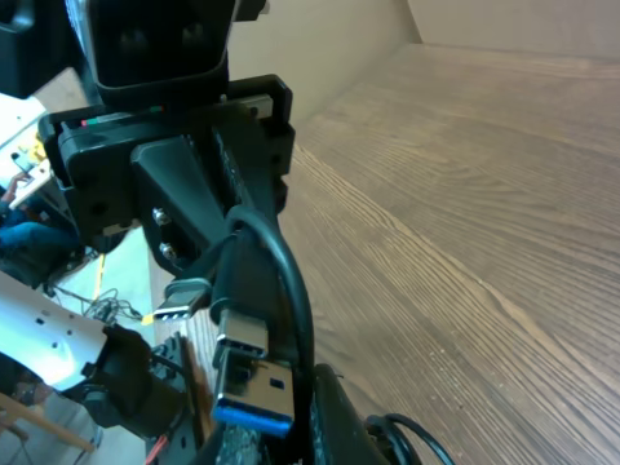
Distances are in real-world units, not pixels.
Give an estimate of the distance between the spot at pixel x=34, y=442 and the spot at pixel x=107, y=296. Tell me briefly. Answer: Somewhere around 3.3 feet.
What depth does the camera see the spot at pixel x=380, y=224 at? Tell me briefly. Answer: About 2.0 feet.
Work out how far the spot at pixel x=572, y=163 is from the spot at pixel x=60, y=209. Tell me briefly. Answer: Around 12.2 feet.
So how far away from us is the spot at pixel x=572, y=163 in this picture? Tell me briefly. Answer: Estimated at 1.6 feet.
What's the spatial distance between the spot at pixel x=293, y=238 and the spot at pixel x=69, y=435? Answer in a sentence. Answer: That's roughly 5.8 feet.
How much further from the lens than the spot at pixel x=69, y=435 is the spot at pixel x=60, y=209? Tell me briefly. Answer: 5.2 feet, approximately.
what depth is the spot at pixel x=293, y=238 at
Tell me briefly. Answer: Around 2.3 feet.
